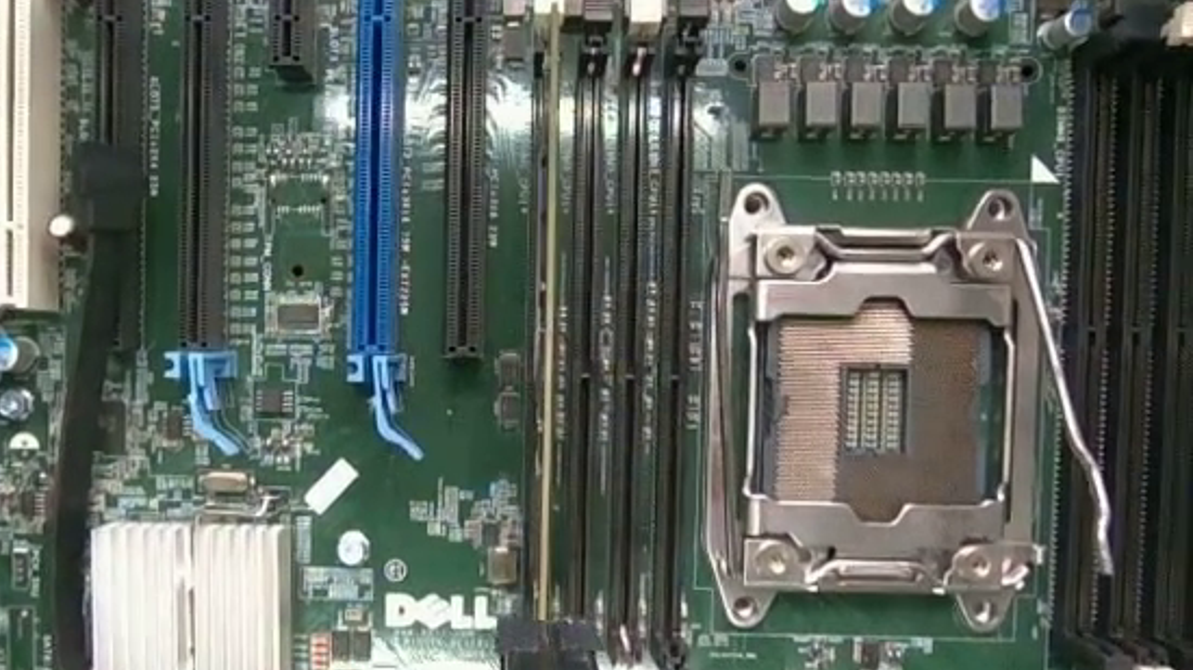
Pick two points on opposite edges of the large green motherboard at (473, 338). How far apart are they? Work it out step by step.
True size ≈ 21.2 cm
Endpoints: (120, 332), (1039, 349)
Size in pixels = √((1039 - 120)² + (349 - 332)²) = 919 px
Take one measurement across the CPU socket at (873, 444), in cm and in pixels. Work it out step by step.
True size ≈ 8.3 cm
Endpoints: (871, 593), (877, 231)
Size in pixels = √((877 - 871)² + (593 - 231)²) = 362 px
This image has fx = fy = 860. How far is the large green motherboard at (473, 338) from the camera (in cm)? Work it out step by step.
Depth = focal length × true size / size in pixels = 860 × 21.2 / 919 = 19.8 cm
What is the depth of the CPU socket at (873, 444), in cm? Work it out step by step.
Depth = focal length × true size / size in pixels = 860 × 8.3 / 362 = 19.7 cm
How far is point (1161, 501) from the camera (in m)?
0.193
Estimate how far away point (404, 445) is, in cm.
18.6
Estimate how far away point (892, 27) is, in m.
0.195
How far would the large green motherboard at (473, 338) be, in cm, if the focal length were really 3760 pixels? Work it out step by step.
Depth = focal length × true size / size in pixels = 3760 × 21.2 / 919 = 86.7 cm
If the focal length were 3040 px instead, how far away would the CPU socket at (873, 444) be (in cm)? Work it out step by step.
Depth = focal length × true size / size in pixels = 3040 × 8.3 / 362 = 69.7 cm
